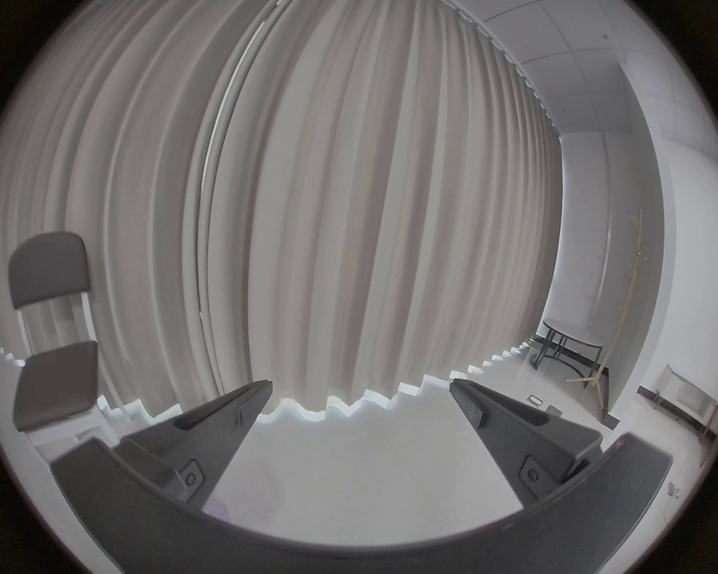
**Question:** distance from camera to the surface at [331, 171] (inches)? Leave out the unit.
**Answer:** 23.1

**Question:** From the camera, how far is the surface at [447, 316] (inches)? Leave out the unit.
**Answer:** 40.8

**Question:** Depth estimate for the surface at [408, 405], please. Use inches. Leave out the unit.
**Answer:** 38.0

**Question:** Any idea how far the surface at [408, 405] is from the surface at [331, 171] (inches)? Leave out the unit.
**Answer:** 46.2

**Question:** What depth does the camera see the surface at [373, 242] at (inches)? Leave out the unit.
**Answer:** 27.5

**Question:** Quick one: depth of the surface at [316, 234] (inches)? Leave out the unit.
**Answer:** 25.4

